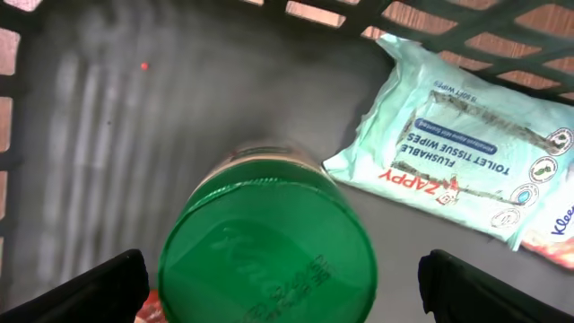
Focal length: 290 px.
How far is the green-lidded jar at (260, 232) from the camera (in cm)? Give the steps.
Physical size ≈ 4.8 cm
Edge pixels: (170, 232), (364, 232)
Size in the image = 364 − 170 = 194 px
Depth = focal length × physical size / size in the image = 290 × 4.8 / 194 = 7.2 cm
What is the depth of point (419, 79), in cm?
12.4
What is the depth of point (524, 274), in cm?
18.6
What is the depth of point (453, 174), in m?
0.142
